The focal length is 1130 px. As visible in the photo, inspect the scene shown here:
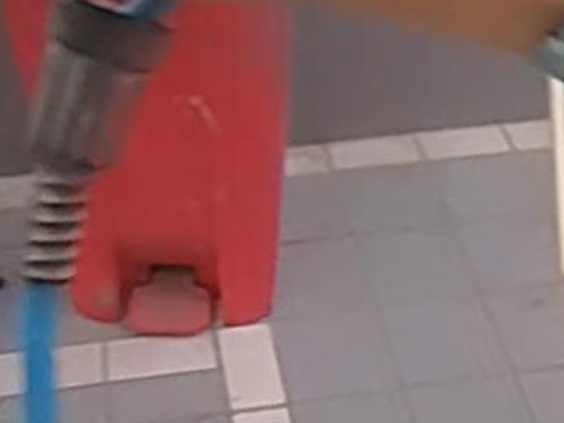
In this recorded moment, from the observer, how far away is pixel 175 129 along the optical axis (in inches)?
70.74

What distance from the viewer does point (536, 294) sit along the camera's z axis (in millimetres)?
2185

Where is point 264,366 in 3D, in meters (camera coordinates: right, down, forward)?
(-0.031, 0.279, 2.038)

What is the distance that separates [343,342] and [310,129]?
70.8 centimetres

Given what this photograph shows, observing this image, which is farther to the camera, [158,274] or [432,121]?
[432,121]

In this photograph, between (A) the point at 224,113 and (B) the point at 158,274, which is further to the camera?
(B) the point at 158,274

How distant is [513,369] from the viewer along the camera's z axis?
80.91 inches

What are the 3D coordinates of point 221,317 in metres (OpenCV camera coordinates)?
(-0.112, 0.196, 2.098)

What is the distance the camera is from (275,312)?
216.4cm

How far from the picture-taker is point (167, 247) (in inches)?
79.11

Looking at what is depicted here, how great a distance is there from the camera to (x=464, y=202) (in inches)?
93.24

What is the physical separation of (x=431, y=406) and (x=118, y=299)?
614 mm

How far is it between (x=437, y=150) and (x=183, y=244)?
805 millimetres

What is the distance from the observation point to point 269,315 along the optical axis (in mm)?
2122

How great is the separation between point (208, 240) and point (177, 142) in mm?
244

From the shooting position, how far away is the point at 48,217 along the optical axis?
394 millimetres

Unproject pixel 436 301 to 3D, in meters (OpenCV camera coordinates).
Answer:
(0.297, 0.173, 2.182)

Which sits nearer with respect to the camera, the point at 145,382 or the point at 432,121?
the point at 145,382

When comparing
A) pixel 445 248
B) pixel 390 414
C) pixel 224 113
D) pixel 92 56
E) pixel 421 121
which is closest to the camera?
pixel 92 56

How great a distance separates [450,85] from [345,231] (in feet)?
1.726

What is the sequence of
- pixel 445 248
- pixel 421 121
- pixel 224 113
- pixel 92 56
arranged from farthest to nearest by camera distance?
1. pixel 421 121
2. pixel 445 248
3. pixel 224 113
4. pixel 92 56

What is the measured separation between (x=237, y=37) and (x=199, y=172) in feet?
0.897

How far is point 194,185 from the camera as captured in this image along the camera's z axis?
1881 millimetres
